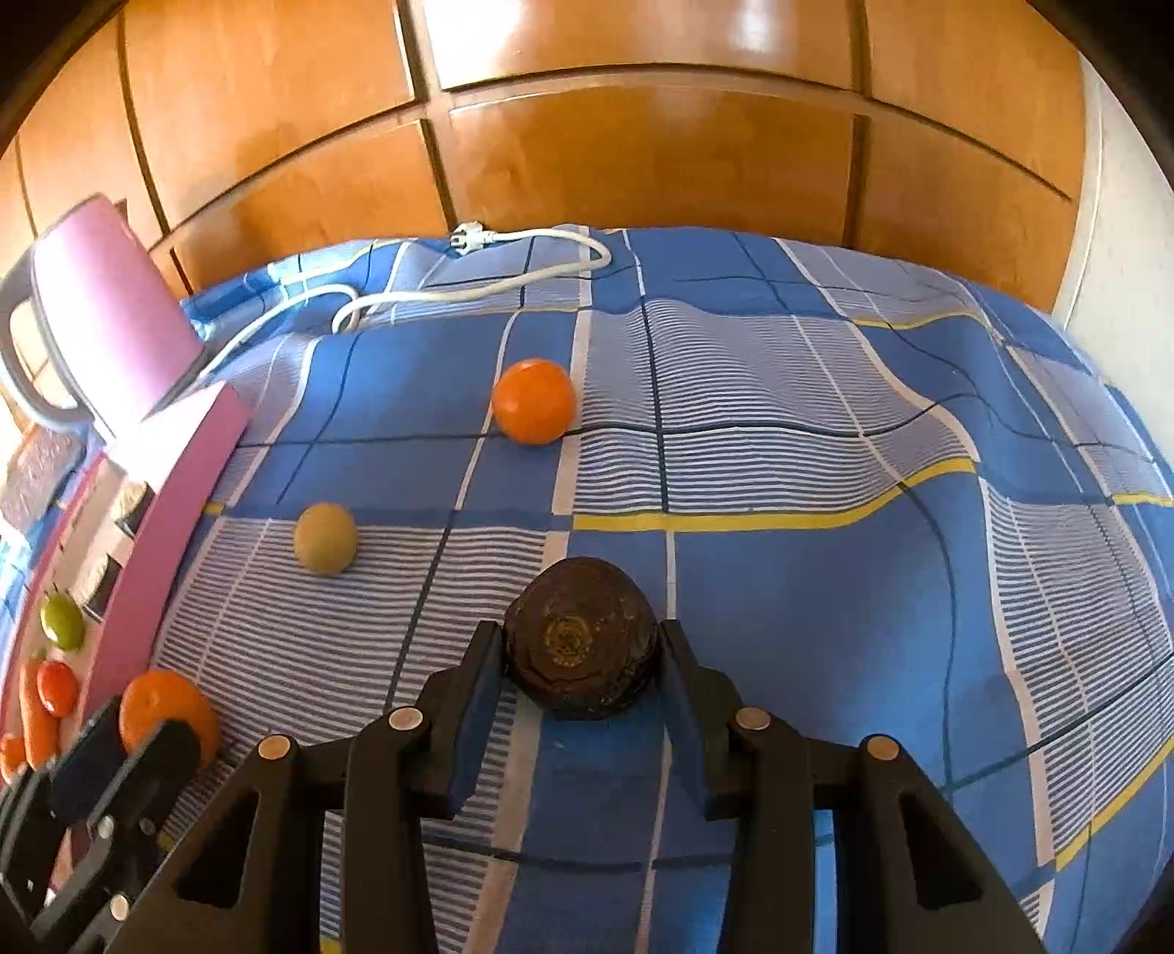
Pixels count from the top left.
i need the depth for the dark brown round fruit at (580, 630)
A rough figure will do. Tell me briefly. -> Roughly 11 centimeters.
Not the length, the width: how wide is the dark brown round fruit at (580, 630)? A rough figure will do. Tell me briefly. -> roughly 4 centimeters
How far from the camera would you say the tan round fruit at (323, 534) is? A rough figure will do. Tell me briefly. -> Estimated at 14 centimeters.
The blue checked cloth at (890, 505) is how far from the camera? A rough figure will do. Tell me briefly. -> It's about 14 centimeters away.
